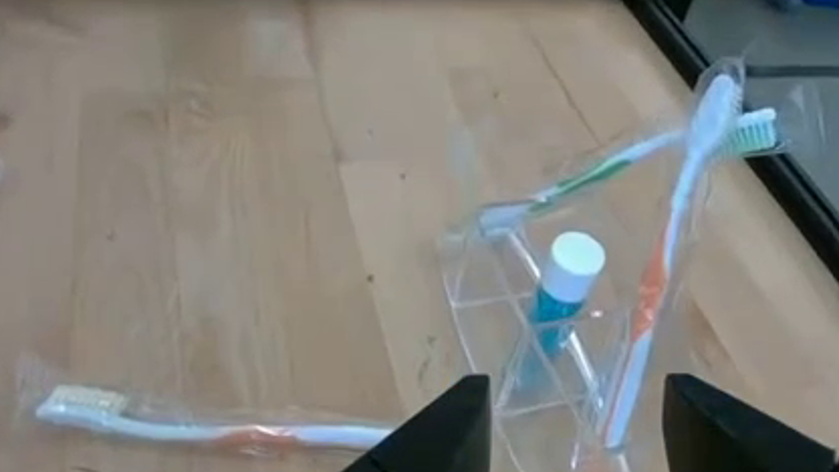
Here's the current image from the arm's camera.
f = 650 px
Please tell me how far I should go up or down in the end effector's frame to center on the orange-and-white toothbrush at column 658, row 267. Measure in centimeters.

2.9 centimeters down

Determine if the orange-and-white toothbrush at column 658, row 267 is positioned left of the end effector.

no

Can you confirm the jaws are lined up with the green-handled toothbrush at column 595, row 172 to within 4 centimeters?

yes

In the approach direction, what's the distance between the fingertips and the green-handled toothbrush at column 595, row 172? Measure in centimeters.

21.0 centimeters

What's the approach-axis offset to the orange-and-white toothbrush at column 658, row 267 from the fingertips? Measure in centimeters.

15.1 centimeters

